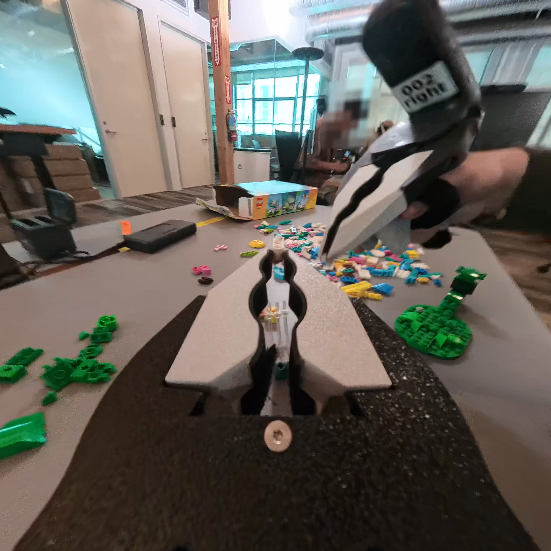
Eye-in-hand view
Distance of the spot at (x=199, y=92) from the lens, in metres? 4.331 metres.
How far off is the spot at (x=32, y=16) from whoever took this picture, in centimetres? 243.5 centimetres from the camera.
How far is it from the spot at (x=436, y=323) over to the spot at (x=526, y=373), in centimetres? I'd say 7.7 centimetres.
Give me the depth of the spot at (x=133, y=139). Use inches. It's roughly 140.4 inches from the lens.
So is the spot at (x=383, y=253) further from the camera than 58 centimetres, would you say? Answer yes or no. No.
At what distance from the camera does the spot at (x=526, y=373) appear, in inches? Looks like 8.3 inches.
